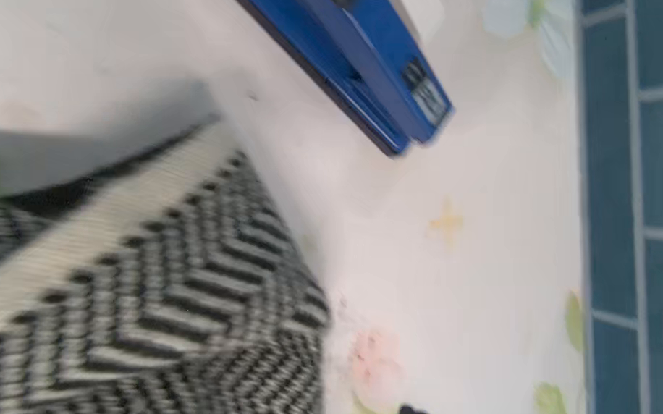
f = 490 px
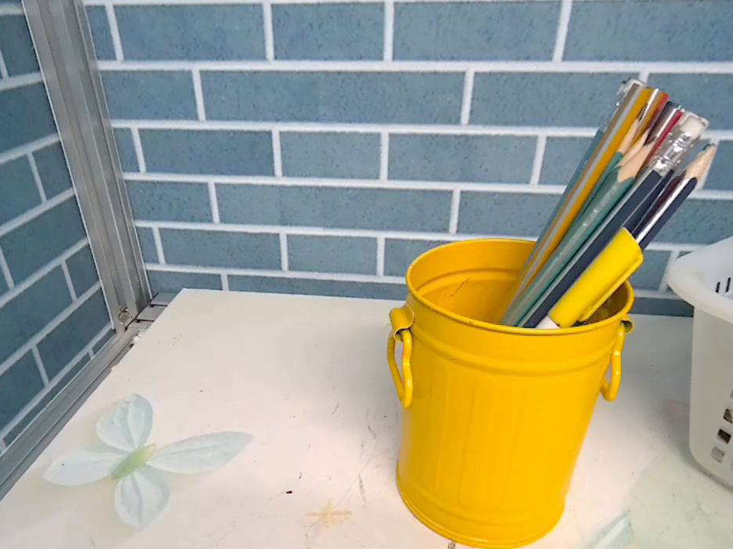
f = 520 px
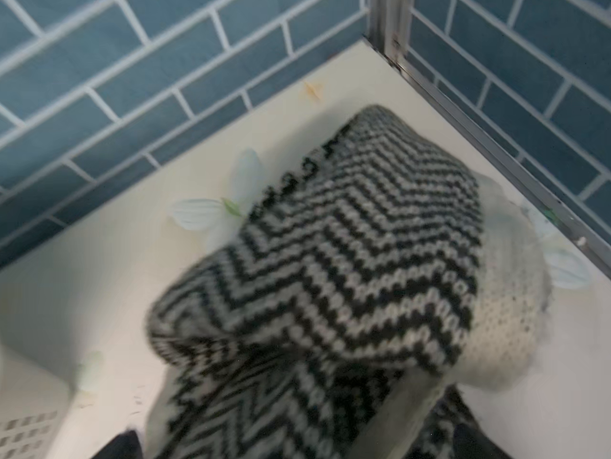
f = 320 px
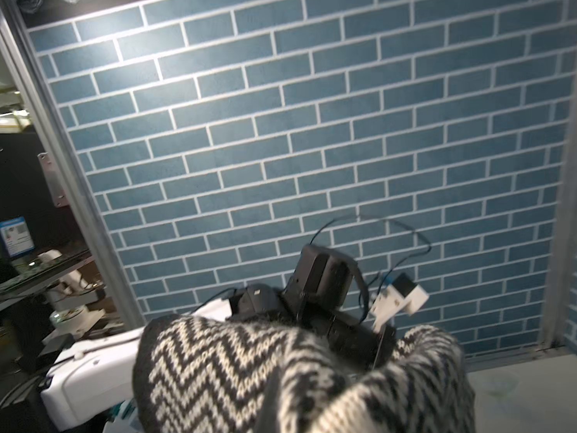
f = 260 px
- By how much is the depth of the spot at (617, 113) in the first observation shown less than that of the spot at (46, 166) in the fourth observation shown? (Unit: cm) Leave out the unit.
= 19.9
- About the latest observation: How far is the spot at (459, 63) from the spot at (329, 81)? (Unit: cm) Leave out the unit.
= 25.2
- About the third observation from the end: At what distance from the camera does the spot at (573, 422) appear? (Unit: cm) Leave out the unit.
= 21.7
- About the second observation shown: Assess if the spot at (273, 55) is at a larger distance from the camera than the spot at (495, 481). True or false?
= True.
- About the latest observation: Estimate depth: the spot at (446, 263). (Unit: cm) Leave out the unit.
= 62.6
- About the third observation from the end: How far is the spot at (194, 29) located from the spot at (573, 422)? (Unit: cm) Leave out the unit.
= 38.5
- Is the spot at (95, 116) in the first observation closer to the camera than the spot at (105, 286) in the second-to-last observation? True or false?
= True.
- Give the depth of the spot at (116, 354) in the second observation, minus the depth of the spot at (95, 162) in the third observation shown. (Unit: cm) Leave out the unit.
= 9.8
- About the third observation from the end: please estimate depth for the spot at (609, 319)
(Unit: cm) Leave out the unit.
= 20.4
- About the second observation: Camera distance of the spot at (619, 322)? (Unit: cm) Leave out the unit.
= 20.9
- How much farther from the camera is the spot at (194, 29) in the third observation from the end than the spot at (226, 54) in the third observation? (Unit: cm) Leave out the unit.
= 11.3
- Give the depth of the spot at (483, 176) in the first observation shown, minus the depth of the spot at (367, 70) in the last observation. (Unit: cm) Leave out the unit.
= -18.6
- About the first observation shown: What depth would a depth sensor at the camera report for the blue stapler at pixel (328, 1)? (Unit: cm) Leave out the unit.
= 20.4
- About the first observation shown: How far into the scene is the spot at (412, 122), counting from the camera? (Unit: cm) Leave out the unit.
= 24.7
